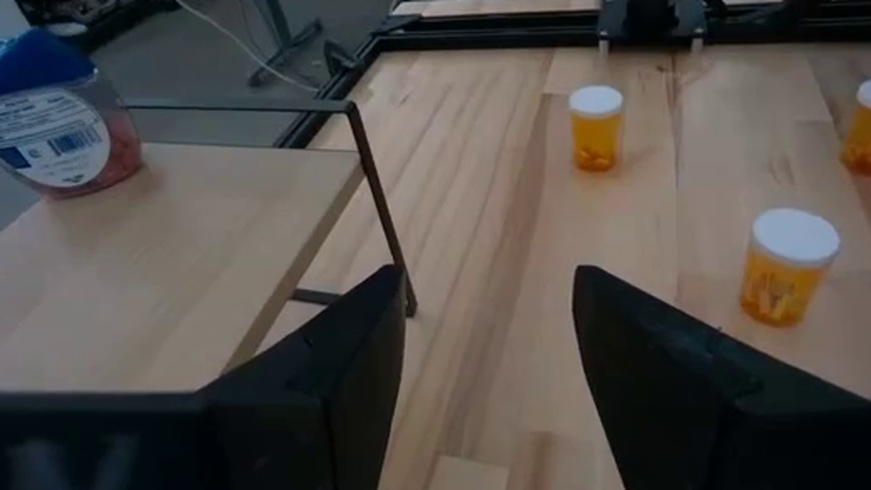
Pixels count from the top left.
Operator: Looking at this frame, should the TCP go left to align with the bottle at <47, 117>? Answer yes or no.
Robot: yes
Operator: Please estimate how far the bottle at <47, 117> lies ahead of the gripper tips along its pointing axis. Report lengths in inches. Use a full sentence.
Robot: Counting only the direction the gripper points, the bottle at <47, 117> is ahead of the jaw tips by 7.1 in.
